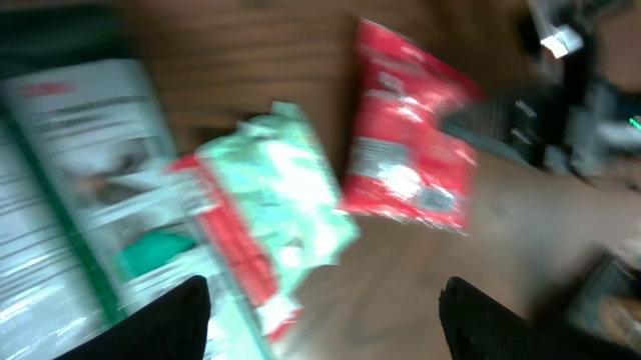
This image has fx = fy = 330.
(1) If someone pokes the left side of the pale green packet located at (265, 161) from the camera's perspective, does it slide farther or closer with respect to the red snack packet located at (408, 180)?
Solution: Closer
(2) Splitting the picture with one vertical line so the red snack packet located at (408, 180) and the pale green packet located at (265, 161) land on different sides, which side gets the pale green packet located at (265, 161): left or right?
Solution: Left
